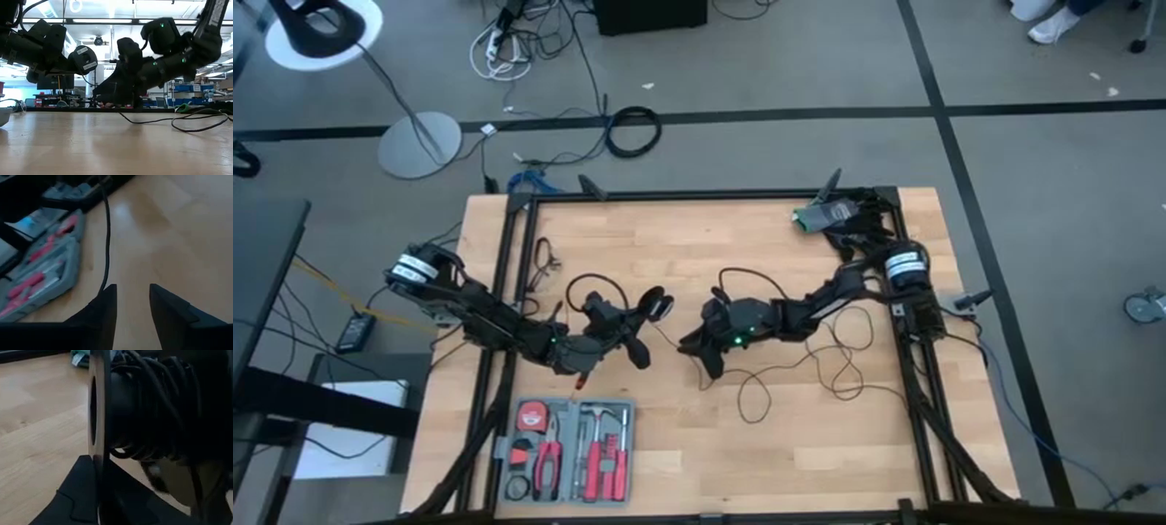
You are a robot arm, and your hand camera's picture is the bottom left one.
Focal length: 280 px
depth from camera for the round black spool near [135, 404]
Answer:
12.9 cm
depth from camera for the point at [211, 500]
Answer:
16.1 cm
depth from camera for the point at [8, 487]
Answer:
23.9 cm
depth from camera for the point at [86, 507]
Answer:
6.7 cm
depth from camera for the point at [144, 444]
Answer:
13.4 cm
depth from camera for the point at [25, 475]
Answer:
25.6 cm
